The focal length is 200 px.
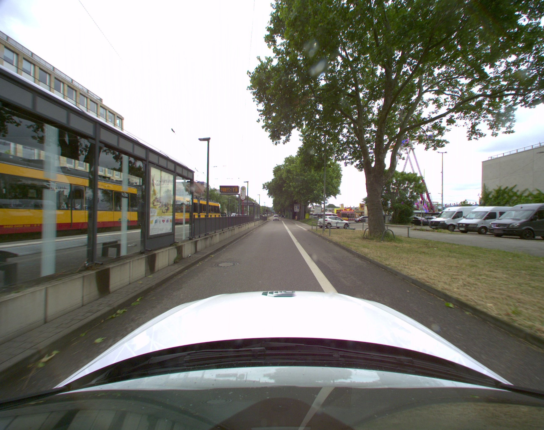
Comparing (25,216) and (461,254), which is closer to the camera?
(461,254)

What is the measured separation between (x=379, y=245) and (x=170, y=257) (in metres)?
8.68

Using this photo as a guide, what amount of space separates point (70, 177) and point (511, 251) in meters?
20.3

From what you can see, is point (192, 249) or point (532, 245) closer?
point (192, 249)

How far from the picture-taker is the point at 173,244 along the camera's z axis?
20.7ft

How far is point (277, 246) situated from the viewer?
32.7 ft

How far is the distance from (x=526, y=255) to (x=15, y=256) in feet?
42.4

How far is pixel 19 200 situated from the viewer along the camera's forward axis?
8798 mm

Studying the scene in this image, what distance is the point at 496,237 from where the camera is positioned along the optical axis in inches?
550

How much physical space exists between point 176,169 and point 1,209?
805 cm

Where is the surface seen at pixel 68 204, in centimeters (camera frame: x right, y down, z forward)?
(-1105, -48, 1084)

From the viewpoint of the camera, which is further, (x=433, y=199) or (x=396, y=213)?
(x=433, y=199)

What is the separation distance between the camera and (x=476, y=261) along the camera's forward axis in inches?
237

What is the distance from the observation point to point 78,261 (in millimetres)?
3874

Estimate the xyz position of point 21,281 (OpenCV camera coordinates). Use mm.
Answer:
(-3375, 881, 2696)

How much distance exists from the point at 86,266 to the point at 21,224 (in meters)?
9.42

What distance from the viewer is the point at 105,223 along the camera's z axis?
13081 mm

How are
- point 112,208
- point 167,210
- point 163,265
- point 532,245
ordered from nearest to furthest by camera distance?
point 163,265 < point 167,210 < point 532,245 < point 112,208

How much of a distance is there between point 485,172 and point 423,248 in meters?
56.8

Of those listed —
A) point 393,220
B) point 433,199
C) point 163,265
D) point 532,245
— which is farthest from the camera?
point 433,199

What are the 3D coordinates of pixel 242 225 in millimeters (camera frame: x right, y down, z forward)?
(-3056, 1030, 18456)

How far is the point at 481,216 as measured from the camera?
17.5 metres

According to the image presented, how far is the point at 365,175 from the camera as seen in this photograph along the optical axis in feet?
42.7
